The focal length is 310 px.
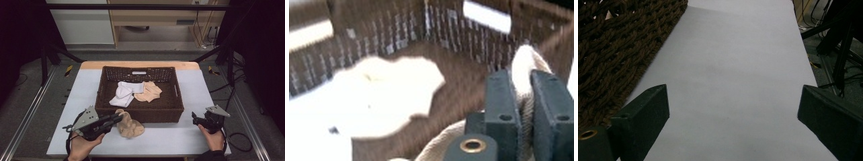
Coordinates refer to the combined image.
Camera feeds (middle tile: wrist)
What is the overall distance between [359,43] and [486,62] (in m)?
0.178

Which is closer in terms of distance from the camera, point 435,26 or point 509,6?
point 509,6

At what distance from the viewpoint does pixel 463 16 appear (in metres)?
0.444

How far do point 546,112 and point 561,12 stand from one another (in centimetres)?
29.2

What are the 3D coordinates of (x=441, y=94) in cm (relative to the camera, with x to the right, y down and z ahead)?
(1.3, 1.8, 40.7)

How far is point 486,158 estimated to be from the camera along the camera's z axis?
0.066 meters

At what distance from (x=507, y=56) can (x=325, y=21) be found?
235mm

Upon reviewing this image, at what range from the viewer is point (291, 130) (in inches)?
13.66

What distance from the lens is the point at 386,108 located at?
359 millimetres

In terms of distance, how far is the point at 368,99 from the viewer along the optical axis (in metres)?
0.366

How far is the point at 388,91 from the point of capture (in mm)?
388

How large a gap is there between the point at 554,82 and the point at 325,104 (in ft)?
1.081

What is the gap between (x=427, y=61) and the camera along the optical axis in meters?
0.445

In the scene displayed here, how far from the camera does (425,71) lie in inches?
16.38

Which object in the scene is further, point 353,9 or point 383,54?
point 383,54

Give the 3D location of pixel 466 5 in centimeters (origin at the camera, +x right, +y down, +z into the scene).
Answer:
(5.1, -10.9, 44.7)

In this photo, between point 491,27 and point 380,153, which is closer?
point 380,153
